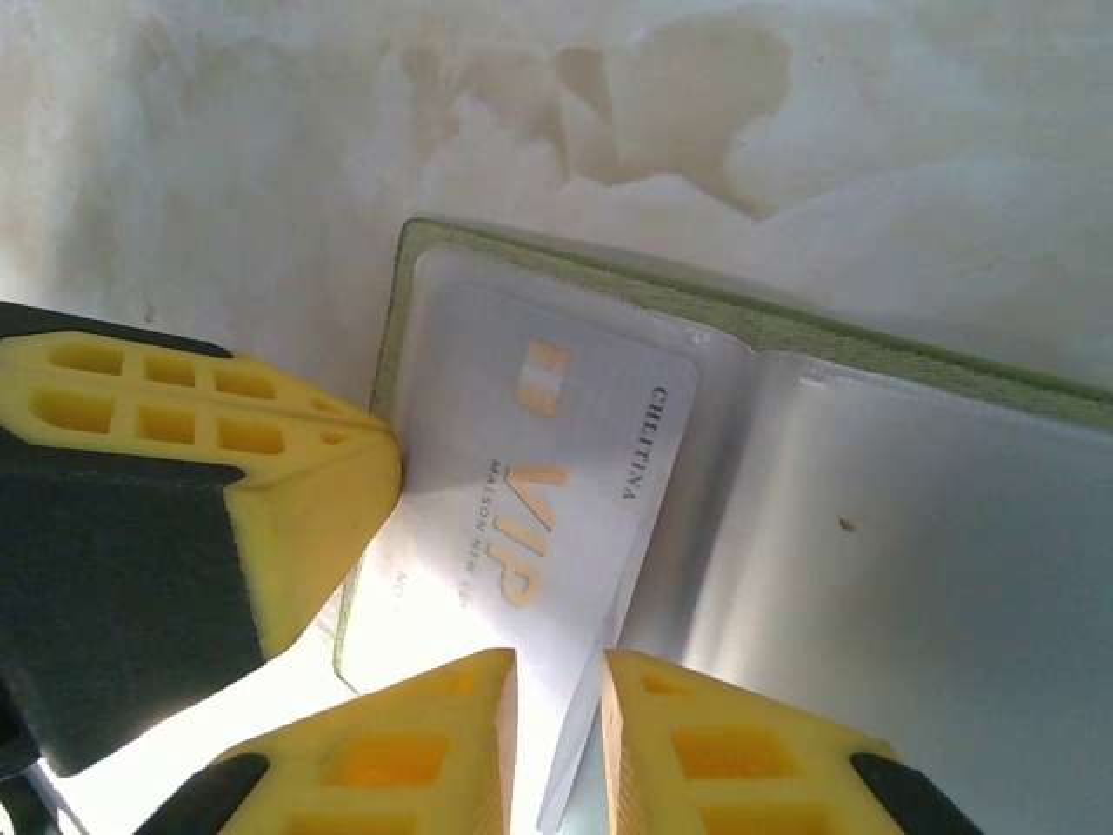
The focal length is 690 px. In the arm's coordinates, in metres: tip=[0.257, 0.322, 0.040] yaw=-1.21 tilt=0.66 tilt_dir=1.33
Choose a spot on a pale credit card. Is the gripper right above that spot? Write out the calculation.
Pale credit card: pixel (543, 421)
Where the gripper would land: (646, 620)
Error right in the picture ≈ -0.021 m
Error up in the picture ≈ 0.033 m
Picture right, in the arm's axes = (cos(yaw), sin(yaw)) = (cos(-1.21), sin(-1.21)) = (0.353, -0.936)
Picture up, in the arm's axes = (-sin(yaw), cos(yaw)) = (0.936, 0.353)
Move = error right * picture right + error up * picture up = -0.021 * (0.353, -0.936) + 0.033 * (0.936, 0.353) = (0.023, 0.031) m
Goal = tip + move = (0.257, 0.322) + (0.023, 0.031) = (0.280, 0.353) m
Length of the move = sqrt(0.023^2 + 0.031^2) = 0.039 m
Lined up (within 0.02 m)? 0.039 >= 0.02, so no
